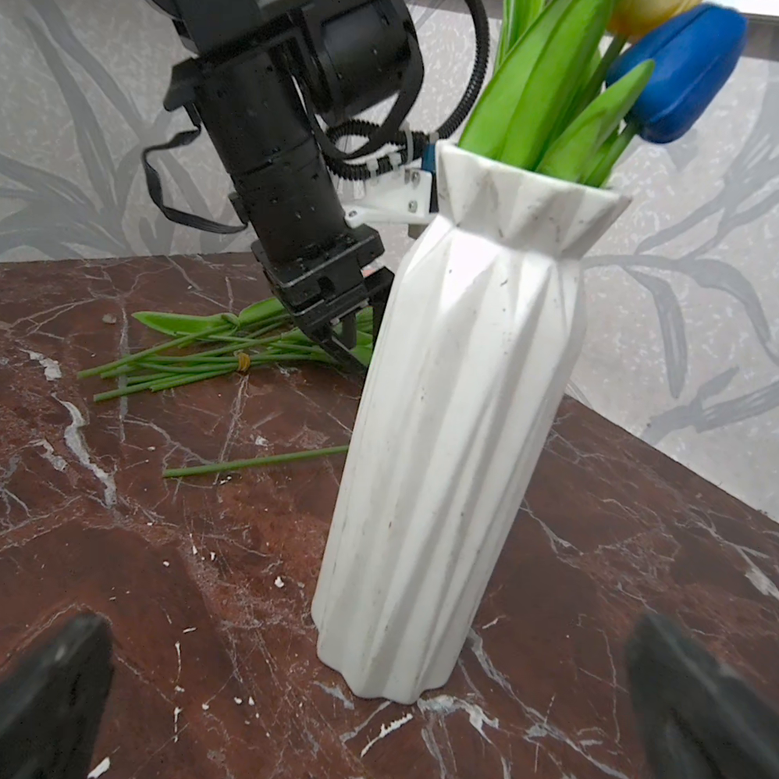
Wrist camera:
1. Does the white vase measure less than 0.04 m from side to side? True or false?
false
2. So which is further, the green stem near 181,474 or the blue tulip near 696,44?
Probably the green stem.
